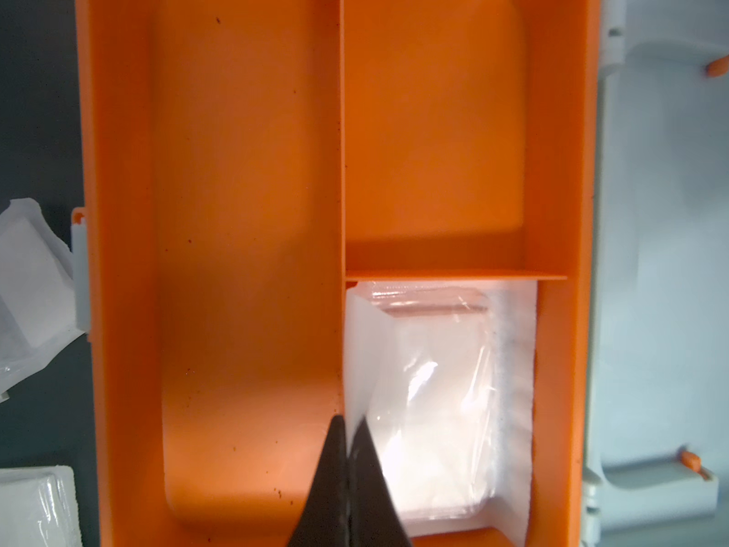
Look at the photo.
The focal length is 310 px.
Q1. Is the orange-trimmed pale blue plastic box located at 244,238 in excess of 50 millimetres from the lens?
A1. Yes.

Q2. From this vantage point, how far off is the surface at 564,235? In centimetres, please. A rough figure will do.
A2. Approximately 11 centimetres.

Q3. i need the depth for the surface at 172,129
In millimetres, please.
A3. Approximately 101 millimetres.

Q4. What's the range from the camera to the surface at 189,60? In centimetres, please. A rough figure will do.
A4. Approximately 10 centimetres.

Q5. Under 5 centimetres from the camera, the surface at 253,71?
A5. No.

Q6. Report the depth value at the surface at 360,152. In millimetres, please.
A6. Approximately 108 millimetres.

